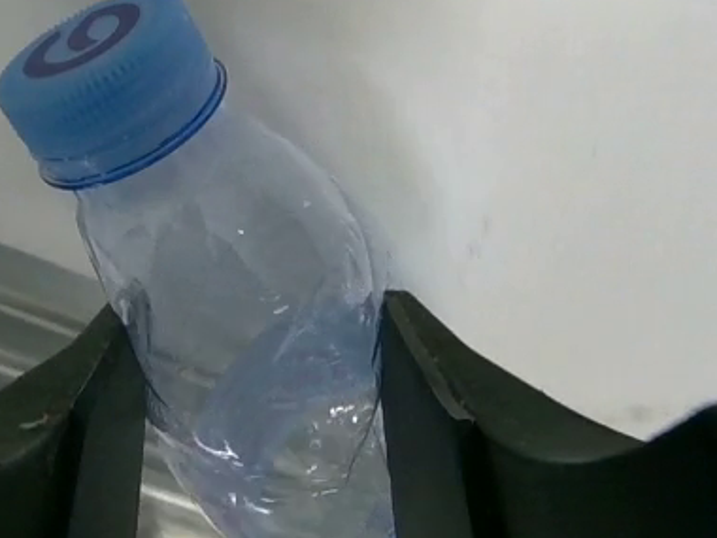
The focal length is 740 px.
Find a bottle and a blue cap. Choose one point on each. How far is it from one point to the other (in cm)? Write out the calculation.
Bottle: pixel (231, 253), depth ≈ 12.8 cm
Blue cap: pixel (117, 84), depth ≈ 11.2 cm
Difference in the image plane ≈ 3.2 cm
Depth difference = 12.8 − 11.2 = 1.6 cm
Total distance = √(difference in the image plane² + depth difference²) = √(3.2² + 1.6²) = 3.6 cm
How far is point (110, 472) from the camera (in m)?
0.10
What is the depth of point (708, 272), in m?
0.22
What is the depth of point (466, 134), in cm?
19.3
